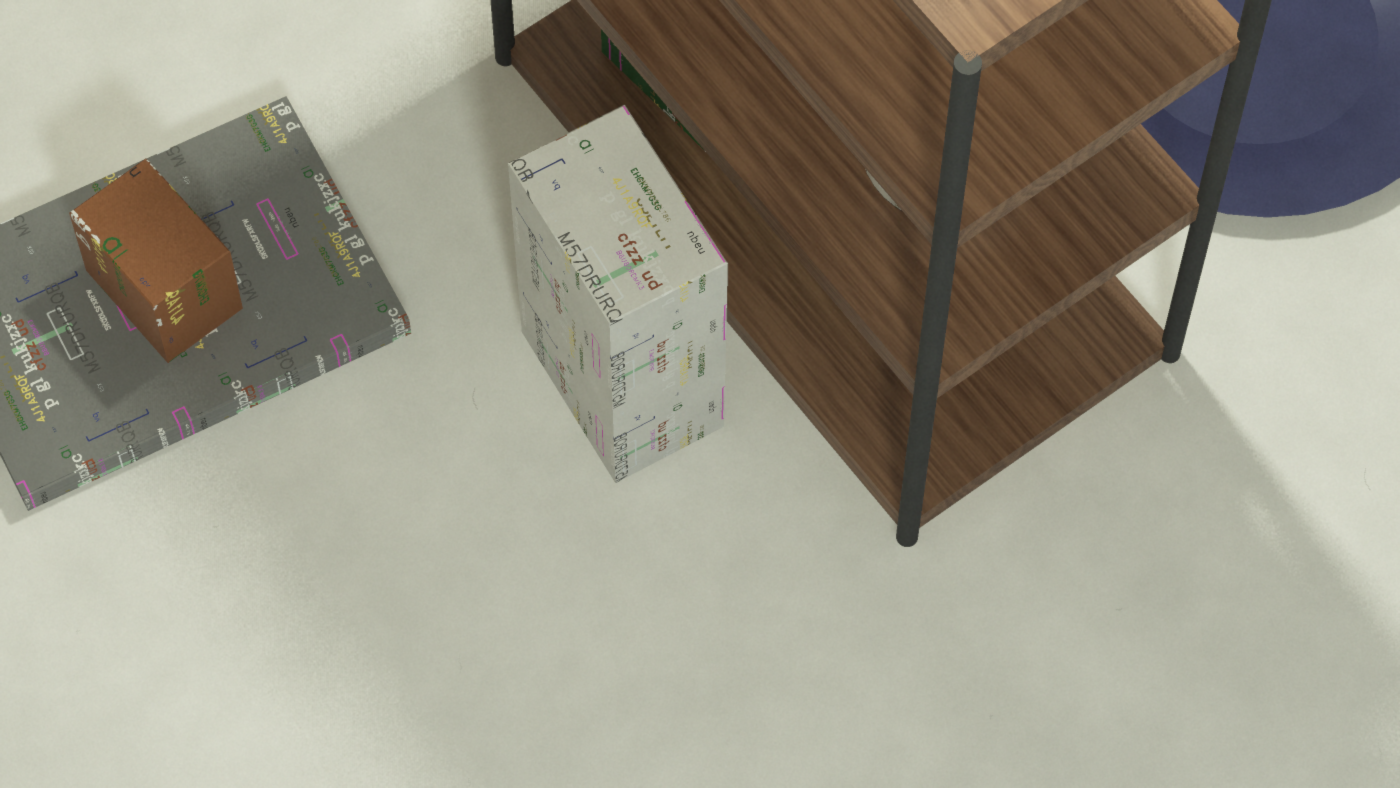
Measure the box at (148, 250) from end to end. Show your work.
True size ≈ 9.0 cm
Edge pixels: (98, 193), (216, 326)
Apparent size = √((216 − 98)² + (326 − 193)²) = 178 px
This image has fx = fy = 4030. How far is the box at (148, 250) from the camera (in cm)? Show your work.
Depth = focal length × true size / apparent size = 4030 × 9.0 / 178 = 203.8 cm
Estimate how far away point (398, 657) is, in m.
1.966
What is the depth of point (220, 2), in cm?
212.3
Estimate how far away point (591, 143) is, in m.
1.882
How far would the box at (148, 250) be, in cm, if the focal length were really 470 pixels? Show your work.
Depth = focal length × true size / apparent size = 470 × 9.0 / 178 = 23.8 cm
